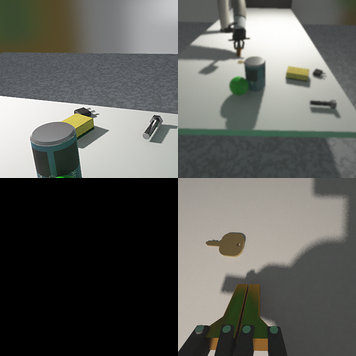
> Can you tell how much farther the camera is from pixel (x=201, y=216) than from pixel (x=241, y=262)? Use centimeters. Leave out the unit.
2.8
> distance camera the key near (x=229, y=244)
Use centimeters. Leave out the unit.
13.4
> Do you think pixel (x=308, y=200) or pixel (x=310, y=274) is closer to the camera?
pixel (x=310, y=274)
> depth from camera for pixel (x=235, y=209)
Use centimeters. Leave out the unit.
15.1
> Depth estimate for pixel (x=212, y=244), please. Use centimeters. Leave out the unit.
13.8
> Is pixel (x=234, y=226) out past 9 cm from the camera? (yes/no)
Yes.
